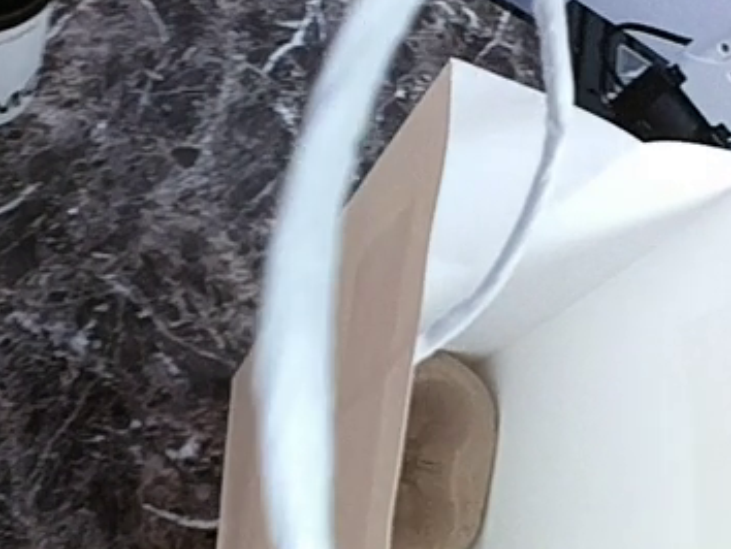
[request] Can you tell how far the point at <482, 23> is from the camera?
[reply] approx. 57.4 cm
[request] What's the depth to the point at <5, 409>?
[reply] approx. 32.5 cm
[request] how far away is the point at <221, 389> from the camera in this shot
[reply] approx. 37.6 cm
[request] Need depth of the point at <87, 424> from the camera.
[reply] approx. 34.0 cm
[request] Distance of the point at <240, 188> from the lens?
[reply] approx. 42.6 cm
[request] Could you estimate how far the point at <182, 378> is from the camera?
[reply] approx. 36.9 cm
[request] how far is it the point at <221, 389> to the point at <182, 378>
[reply] approx. 2.2 cm
